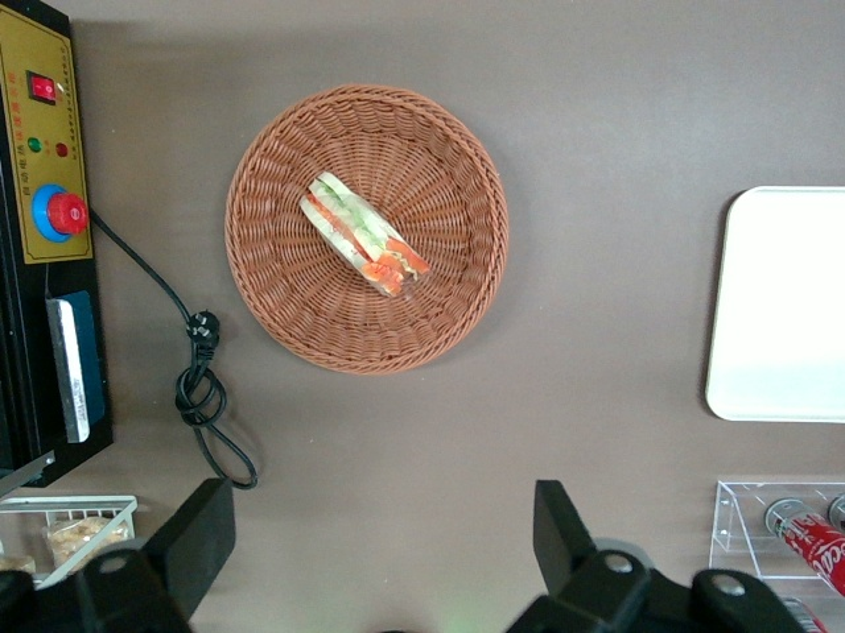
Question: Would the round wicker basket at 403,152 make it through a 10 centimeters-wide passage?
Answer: No

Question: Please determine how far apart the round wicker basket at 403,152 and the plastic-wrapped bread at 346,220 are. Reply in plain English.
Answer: Approximately 11.5 centimeters.

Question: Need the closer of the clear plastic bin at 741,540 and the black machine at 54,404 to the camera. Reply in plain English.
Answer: The black machine is nearer.

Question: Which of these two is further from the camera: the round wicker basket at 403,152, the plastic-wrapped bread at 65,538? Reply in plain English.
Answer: The plastic-wrapped bread is more distant.

